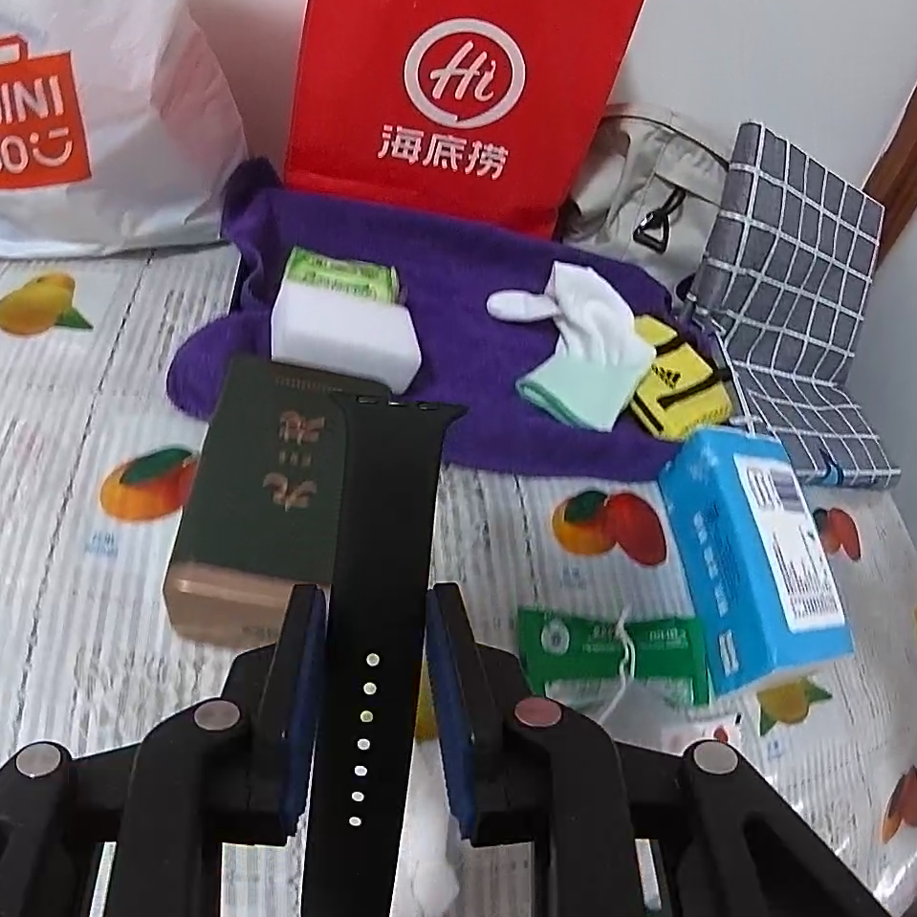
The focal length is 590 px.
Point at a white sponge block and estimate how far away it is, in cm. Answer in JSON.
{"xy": [343, 338], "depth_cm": 31.2}
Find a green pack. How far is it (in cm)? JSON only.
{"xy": [340, 272], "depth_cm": 36.6}
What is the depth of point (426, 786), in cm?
22.5
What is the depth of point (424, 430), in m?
0.135
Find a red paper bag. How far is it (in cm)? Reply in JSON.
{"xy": [460, 85], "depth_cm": 35.1}
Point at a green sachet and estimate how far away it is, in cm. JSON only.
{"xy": [612, 639], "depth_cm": 28.7}
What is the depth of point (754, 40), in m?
0.392
